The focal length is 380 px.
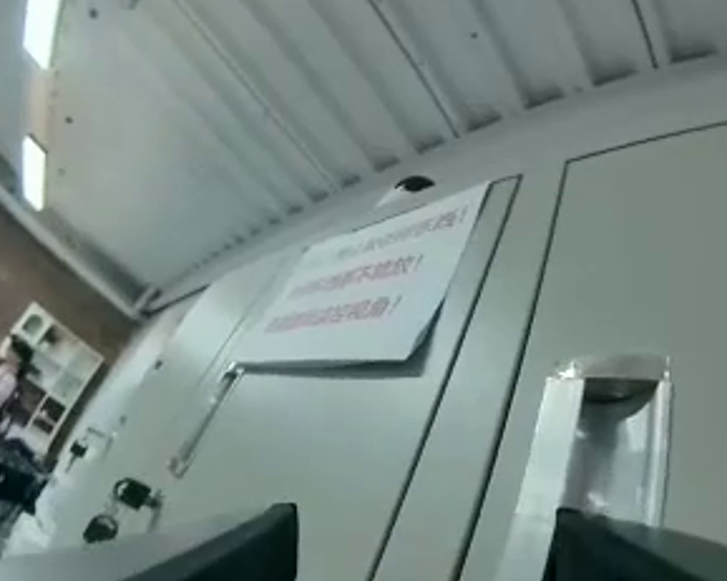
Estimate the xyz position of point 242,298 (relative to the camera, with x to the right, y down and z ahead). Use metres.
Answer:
(-0.151, 0.008, 0.473)

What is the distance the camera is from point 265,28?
141.0 centimetres

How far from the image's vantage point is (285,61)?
150.1 cm

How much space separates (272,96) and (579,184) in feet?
5.86

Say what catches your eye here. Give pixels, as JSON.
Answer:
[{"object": "handle", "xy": [604, 448]}]

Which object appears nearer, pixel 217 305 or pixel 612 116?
pixel 217 305

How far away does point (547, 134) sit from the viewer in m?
1.06

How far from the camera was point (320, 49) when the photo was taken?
138.7 cm

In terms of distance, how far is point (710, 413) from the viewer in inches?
3.18

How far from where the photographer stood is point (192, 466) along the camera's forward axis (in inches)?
10.70

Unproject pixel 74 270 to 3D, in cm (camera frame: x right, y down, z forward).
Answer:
(-348.7, -29.0, 414.3)

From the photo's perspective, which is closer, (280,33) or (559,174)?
(559,174)

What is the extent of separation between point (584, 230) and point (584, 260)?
0.02 metres

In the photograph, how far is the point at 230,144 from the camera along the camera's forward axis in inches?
80.84

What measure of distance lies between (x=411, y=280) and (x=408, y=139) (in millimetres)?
1458

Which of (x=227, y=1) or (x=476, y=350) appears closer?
(x=476, y=350)

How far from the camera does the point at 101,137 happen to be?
2.56 m

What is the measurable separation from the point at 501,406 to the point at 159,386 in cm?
47.9
